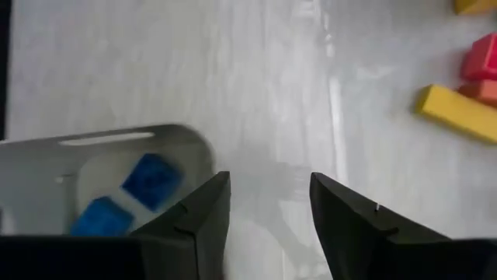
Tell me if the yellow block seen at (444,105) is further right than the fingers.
Yep.

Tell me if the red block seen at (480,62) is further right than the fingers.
Yep.

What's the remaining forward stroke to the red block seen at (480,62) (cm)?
11.8 cm.

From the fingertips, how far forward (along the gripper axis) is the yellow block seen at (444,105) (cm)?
10.5 cm.

